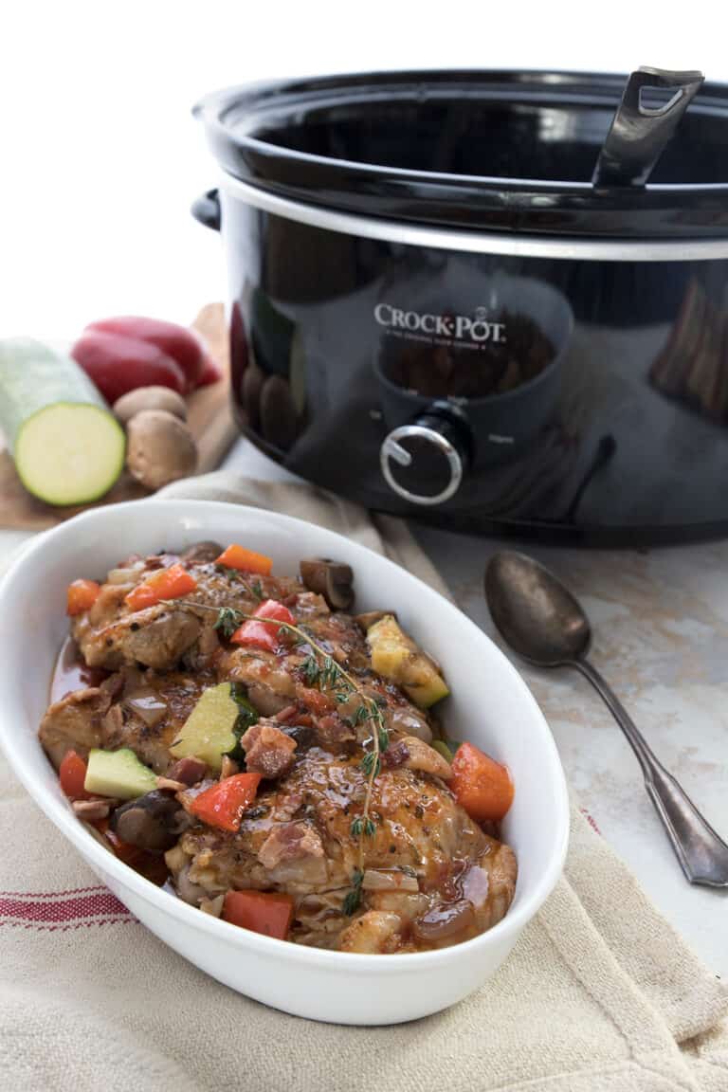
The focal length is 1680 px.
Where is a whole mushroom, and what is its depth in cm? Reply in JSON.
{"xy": [159, 447], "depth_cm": 87.5}
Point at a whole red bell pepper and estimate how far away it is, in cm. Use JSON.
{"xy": [125, 364], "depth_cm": 97.0}
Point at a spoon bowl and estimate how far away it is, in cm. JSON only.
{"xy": [535, 611], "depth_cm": 74.8}
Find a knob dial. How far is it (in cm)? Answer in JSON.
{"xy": [425, 460], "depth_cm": 73.7}
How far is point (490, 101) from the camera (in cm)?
89.4
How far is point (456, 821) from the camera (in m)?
0.602
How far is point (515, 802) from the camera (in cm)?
61.1
